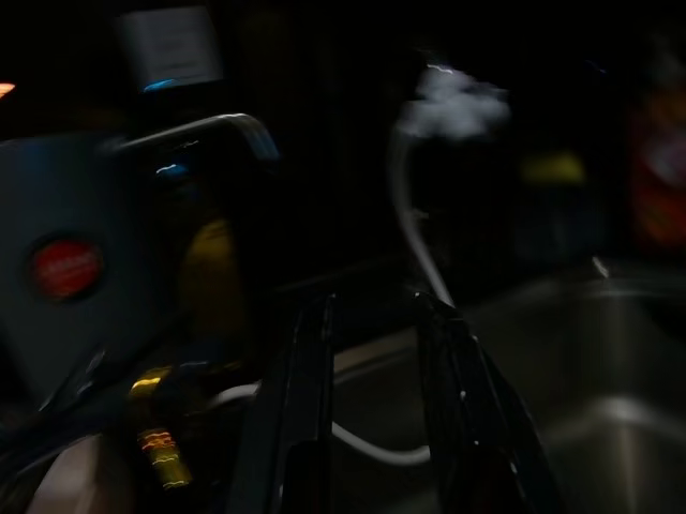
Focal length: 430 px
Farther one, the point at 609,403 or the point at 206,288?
The point at 609,403
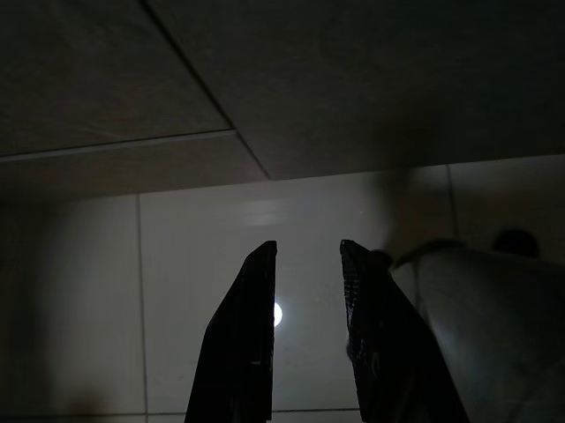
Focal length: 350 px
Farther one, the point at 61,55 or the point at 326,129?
The point at 326,129
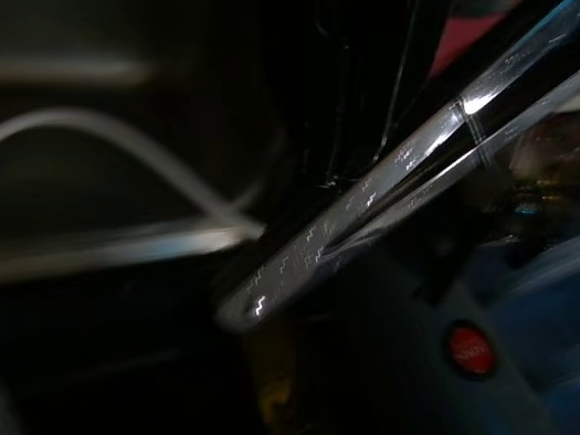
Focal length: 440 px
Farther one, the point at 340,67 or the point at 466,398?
The point at 466,398
